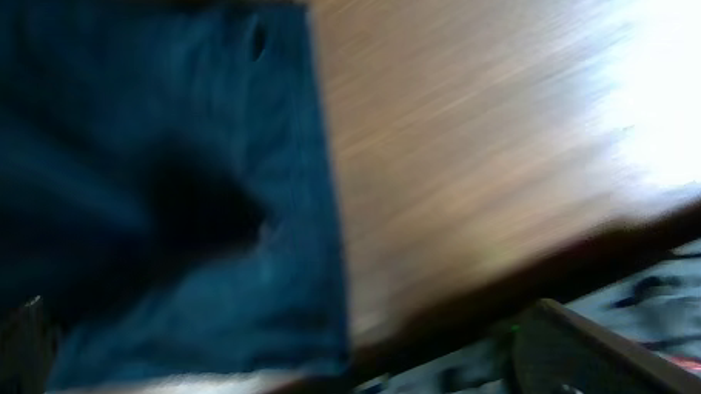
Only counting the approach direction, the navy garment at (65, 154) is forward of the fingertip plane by 21 centimetres.
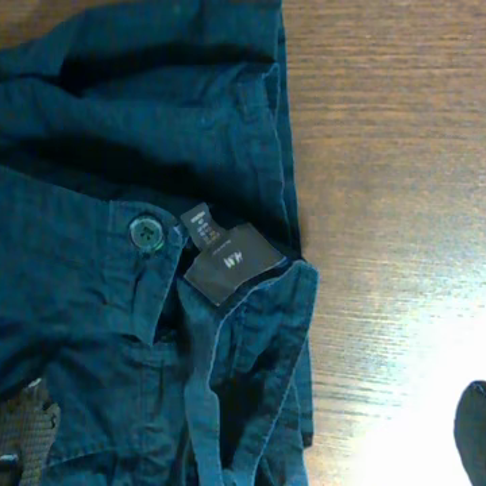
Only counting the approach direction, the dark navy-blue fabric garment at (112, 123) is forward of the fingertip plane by 17 centimetres.
